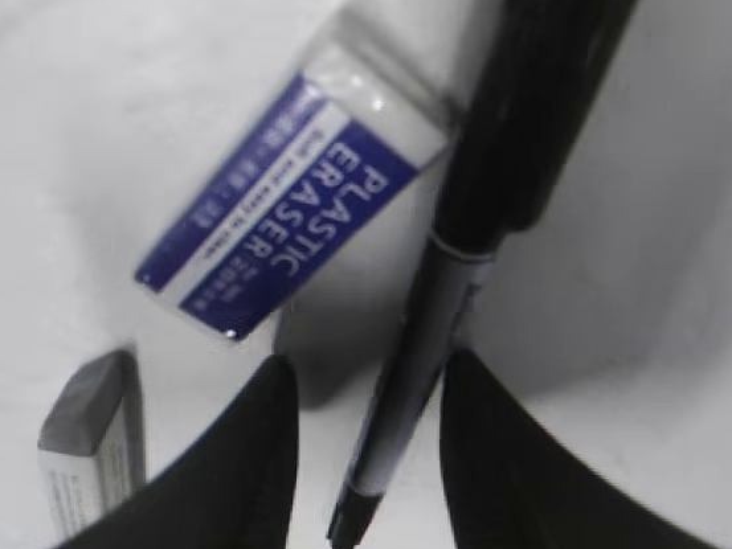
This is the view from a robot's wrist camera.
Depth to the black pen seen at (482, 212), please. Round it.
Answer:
9 centimeters
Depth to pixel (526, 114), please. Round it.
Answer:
8 centimeters
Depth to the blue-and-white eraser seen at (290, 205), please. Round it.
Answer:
9 centimeters
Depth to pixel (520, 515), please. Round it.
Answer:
7 centimeters
